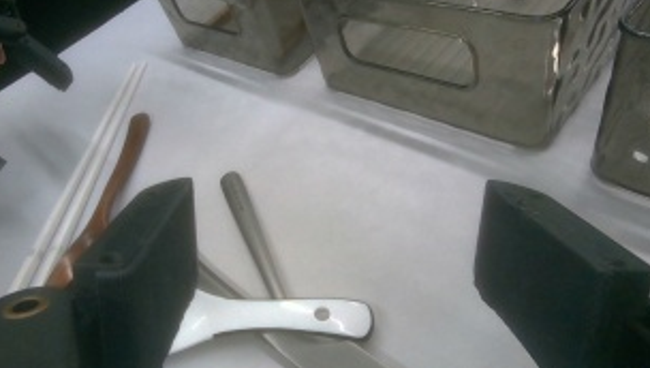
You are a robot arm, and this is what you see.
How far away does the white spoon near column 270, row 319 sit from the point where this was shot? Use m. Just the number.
0.196

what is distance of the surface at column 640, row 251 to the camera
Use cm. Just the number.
19.4

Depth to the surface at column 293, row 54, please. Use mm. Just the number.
336

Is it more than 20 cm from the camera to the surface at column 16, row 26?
Yes.

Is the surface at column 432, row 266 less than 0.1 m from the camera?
No.

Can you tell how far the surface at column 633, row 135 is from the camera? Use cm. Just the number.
18.8

